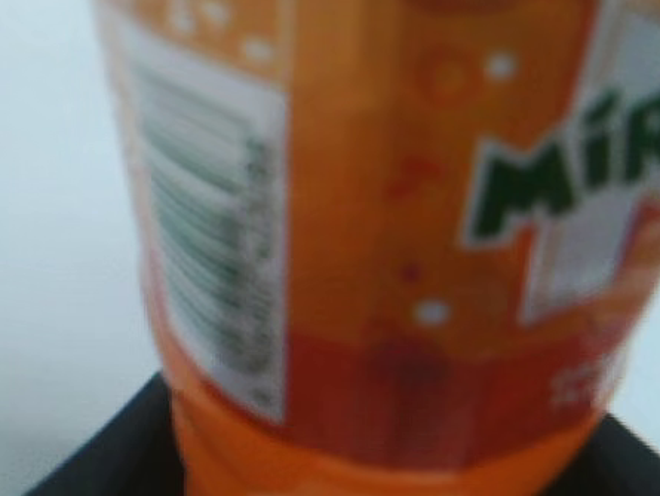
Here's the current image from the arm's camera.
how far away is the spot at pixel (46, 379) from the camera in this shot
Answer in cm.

17.2

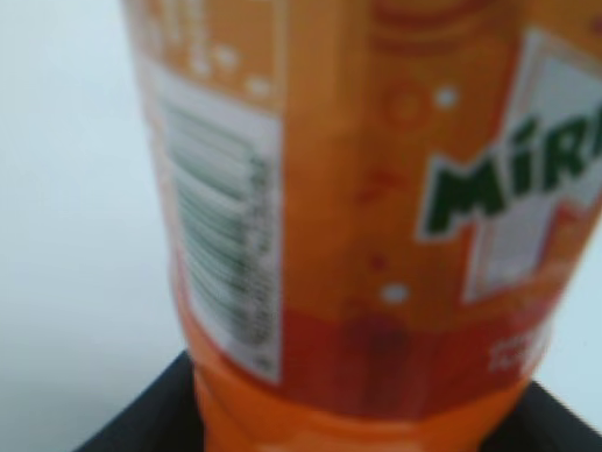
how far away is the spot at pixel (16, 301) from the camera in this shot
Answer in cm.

18.8

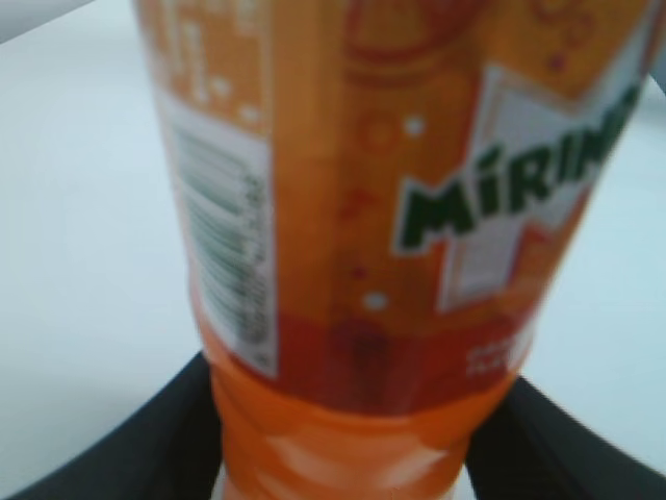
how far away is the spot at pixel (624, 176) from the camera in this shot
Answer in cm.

25.3

